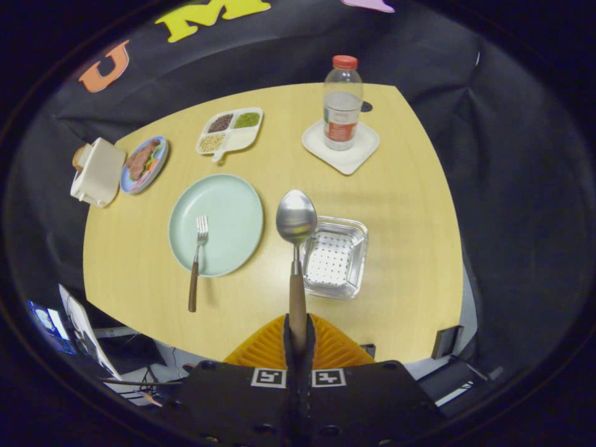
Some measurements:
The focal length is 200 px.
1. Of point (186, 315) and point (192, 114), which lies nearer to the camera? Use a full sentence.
Looking at point (186, 315) and point (192, 114), the camera sits closer to point (186, 315).
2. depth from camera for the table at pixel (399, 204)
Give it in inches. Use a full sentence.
The table at pixel (399, 204) appears at a camera distance of 12.6 inches.
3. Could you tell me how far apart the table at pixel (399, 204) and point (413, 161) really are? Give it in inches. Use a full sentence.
The distance of the table at pixel (399, 204) from point (413, 161) is about 4.8 inches.
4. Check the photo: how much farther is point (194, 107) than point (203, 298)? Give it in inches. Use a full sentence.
From the camera, point (194, 107) is more distant than point (203, 298) by 7.7 inches.
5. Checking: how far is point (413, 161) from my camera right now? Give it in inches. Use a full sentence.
Along the camera's viewing axis, point (413, 161) is 13.4 inches out.
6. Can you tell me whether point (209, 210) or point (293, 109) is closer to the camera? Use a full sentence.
Looking at point (209, 210) and point (293, 109), what sits nearer the lens is point (209, 210).
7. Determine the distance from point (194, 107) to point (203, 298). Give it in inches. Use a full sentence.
A straight line from point (194, 107) to point (203, 298) would be 26.9 inches long.
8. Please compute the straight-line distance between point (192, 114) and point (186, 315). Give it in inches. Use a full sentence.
The segment joining point (192, 114) and point (186, 315) has a length of 26.1 inches.
